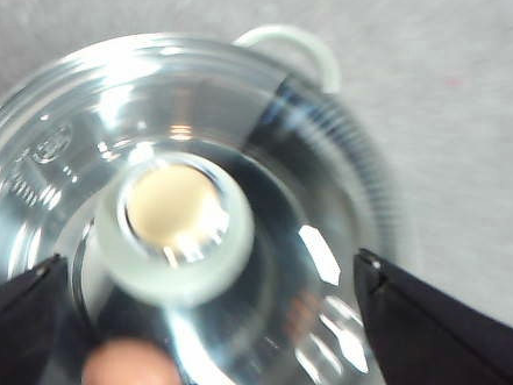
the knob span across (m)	0.072
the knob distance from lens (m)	0.215
